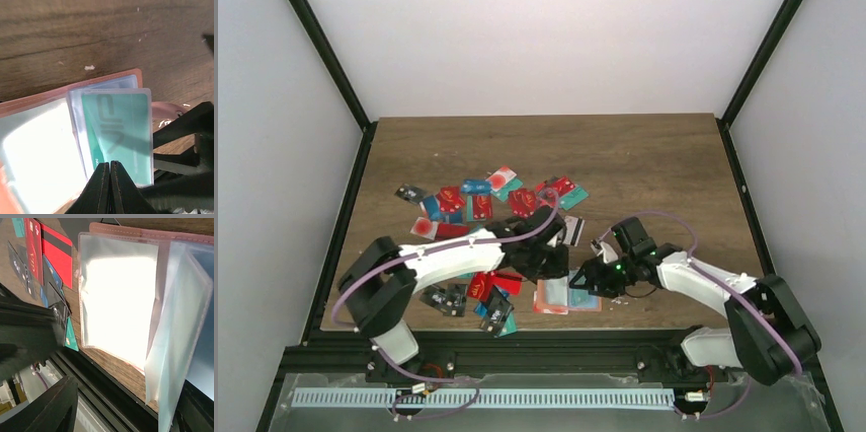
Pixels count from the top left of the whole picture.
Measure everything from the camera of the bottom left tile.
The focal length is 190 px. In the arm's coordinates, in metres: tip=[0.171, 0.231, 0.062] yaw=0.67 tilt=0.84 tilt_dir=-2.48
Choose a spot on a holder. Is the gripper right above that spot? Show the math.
Holder: at (186, 237)
Where the gripper would land: (182, 348)
Gap right in the image: about -0.006 m (measured in the arm's xy plane; from this camera angle, the point appears right of the landing spot)
Gap up in the image: about 0.067 m
Image right, in the arm's axes = (cos(yaw), sin(yaw)) = (cos(0.67), sin(0.67)) = (0.784, 0.621)
Image up, in the arm's axes = (-sin(yaw), cos(yaw)) = (-0.621, 0.784)
Move = gap right * image right + gap up * image up = -0.006 * (0.784, 0.621) + 0.067 * (-0.621, 0.784) = (-0.046, 0.049) m
New position = tip + move = (0.171, 0.231) + (-0.046, 0.049) = (0.125, 0.280) m
Length of the move = sqrt((-0.046)^2 + 0.049^2) = 0.067 m
Lined up (within 0.02 m)? 0.067 >= 0.02, so no
